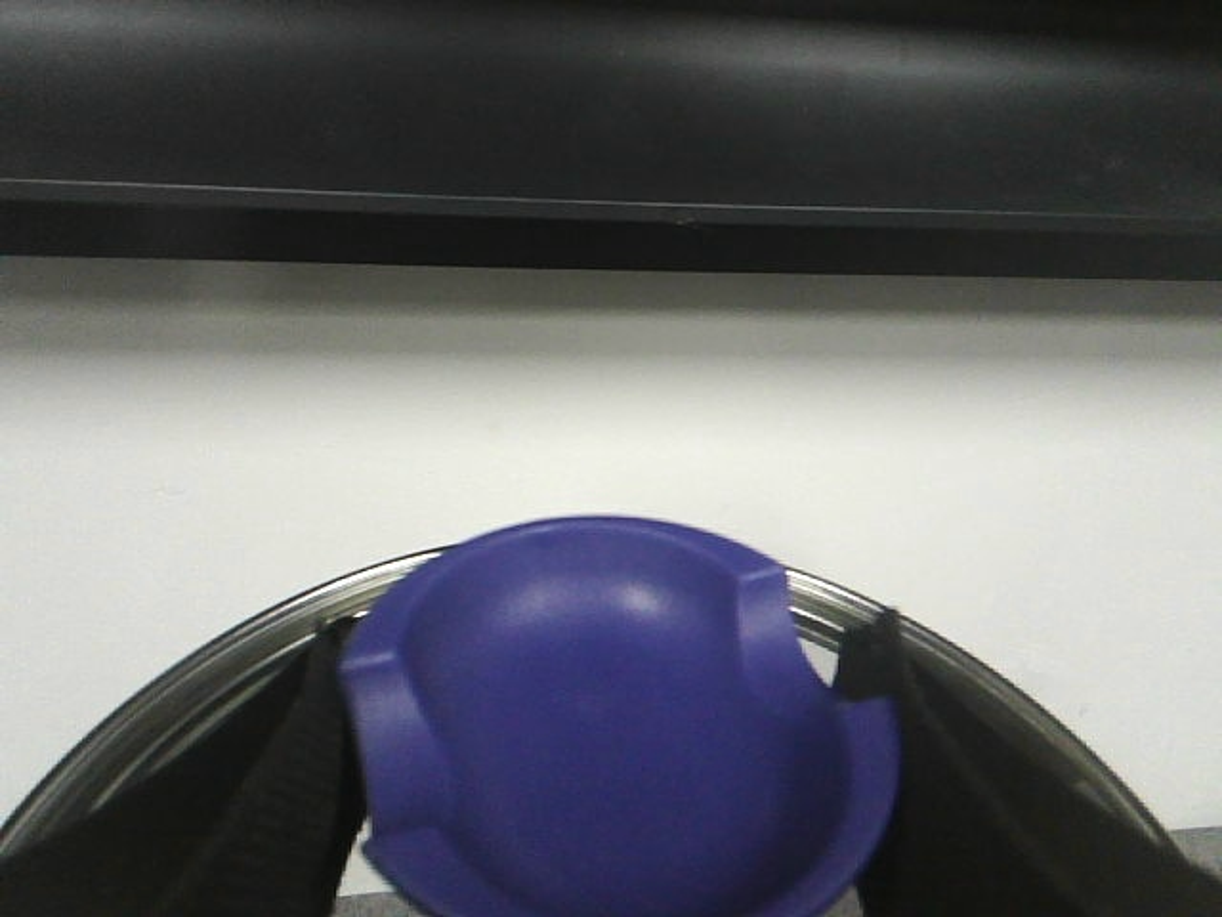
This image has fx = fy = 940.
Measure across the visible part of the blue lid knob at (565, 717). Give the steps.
True span ≈ 5.5 cm
Edges: (354, 717), (892, 717)
Span in the image = 892 − 354 = 538 px
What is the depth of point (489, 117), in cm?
31.3
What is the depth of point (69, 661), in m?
0.388
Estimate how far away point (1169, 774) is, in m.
0.492
